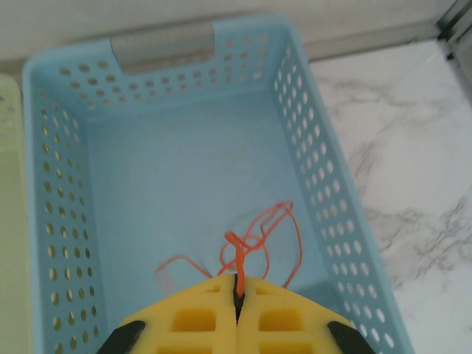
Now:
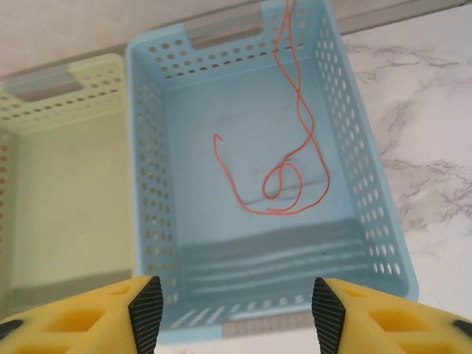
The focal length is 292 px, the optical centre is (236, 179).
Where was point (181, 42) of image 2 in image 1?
[106, 64]
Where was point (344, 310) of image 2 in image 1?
on the gripper
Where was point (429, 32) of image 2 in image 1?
[385, 69]
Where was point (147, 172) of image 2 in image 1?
[57, 249]
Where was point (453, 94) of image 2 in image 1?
[414, 136]
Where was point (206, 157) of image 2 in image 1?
[144, 211]
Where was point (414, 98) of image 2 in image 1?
[377, 139]
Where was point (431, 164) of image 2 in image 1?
[401, 213]
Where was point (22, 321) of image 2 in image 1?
on the gripper
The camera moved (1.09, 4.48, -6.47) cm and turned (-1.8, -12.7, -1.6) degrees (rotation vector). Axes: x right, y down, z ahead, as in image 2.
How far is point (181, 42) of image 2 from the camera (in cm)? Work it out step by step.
In image 1: (106, 64)
Lens distortion: small
Without the rotation = (106, 64) rotated by (1.8, 12.7, 1.6) degrees = (180, 59)
Parallax in y = 59 - 42 = 17 px
Pixels from centre = 59 - 179 = -120 px
Depth = (focal length × move down - pixels from centre × move ahead) / parallax = (292 × 4.48 - (-120) × (-6.47)) / 17 = (1308.16 - 776.4) / 17 = 531.76 / 17 = 31.3 cm
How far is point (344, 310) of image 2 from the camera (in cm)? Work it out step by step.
In image 1: it moves with the camera, so can't triangulate
Depth by eye ≈ 6.9 cm
